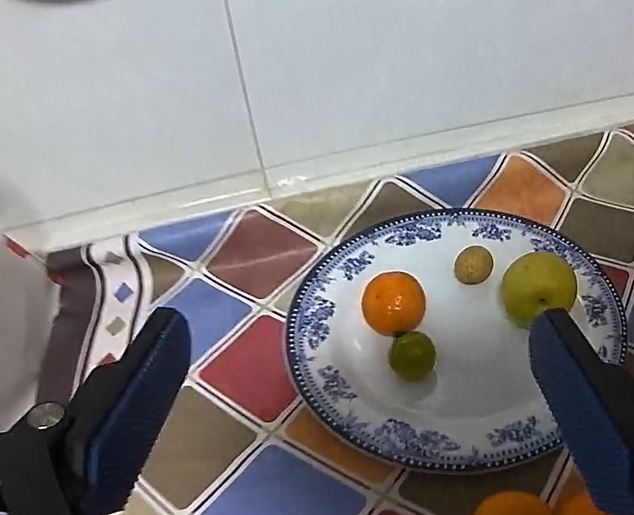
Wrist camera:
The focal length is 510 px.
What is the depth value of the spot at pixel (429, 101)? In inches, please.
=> In camera coordinates, the spot at pixel (429, 101) has a depth of 15.0 in.
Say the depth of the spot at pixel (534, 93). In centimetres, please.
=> In this image, the depth of the spot at pixel (534, 93) is roughly 38.9 cm.
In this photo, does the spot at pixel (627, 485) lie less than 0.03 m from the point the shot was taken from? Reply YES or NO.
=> NO
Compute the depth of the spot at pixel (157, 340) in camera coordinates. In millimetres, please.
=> The spot at pixel (157, 340) is at a depth of 104 mm.
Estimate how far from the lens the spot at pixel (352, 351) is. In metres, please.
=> The spot at pixel (352, 351) is at a depth of 0.315 m.
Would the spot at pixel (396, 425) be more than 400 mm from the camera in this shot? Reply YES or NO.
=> NO
